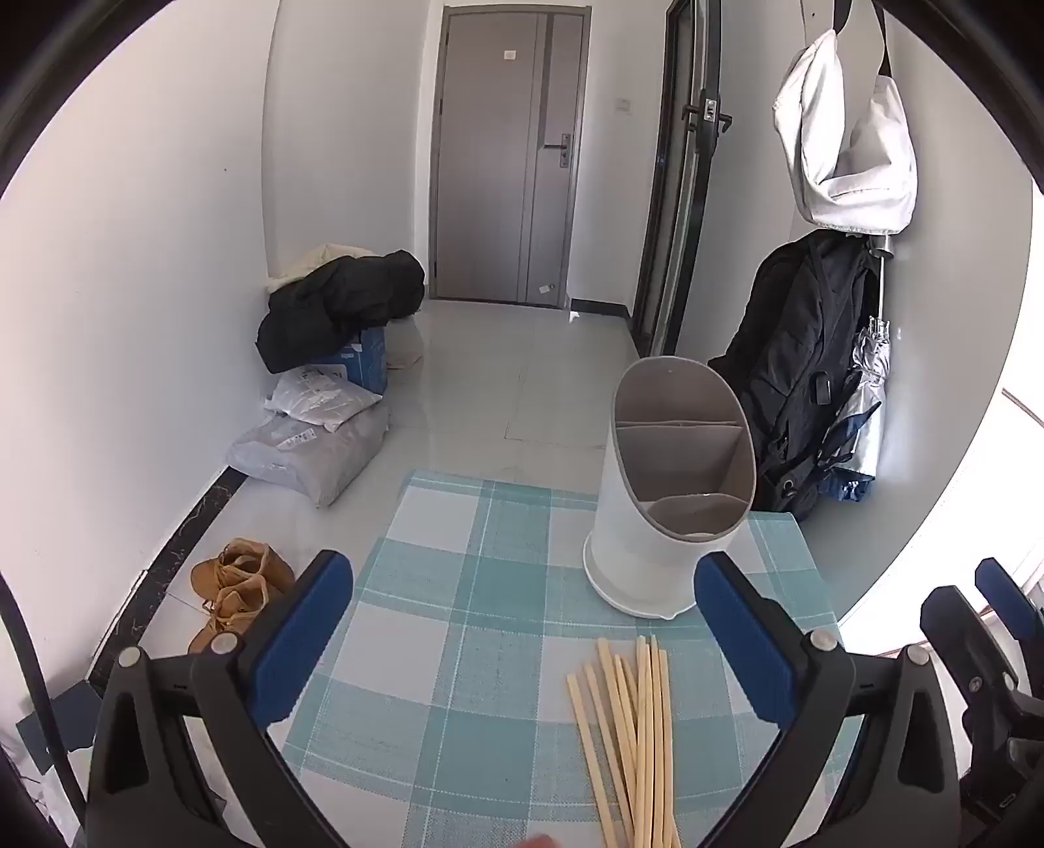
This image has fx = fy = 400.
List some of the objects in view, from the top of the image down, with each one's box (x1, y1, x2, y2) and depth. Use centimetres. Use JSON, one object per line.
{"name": "gray door", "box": [432, 10, 584, 305], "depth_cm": 191.3}
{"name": "black backpack", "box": [709, 229, 877, 520], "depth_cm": 38.9}
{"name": "black jacket", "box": [256, 250, 425, 374], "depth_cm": 89.3}
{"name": "white bag", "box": [385, 316, 424, 369], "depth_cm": 155.4}
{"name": "blue box", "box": [311, 327, 388, 395], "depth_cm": 116.0}
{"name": "gray plastic package", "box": [265, 367, 381, 432], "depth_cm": 103.0}
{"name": "gray plastic package", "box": [226, 403, 390, 507], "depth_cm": 88.6}
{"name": "brown shoe", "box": [190, 538, 295, 602], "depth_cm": 65.3}
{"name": "brown shoe", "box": [189, 574, 282, 653], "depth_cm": 56.3}
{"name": "wooden chopstick", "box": [596, 639, 634, 848], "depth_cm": 21.2}
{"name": "wooden chopstick", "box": [639, 639, 655, 848], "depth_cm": 19.9}

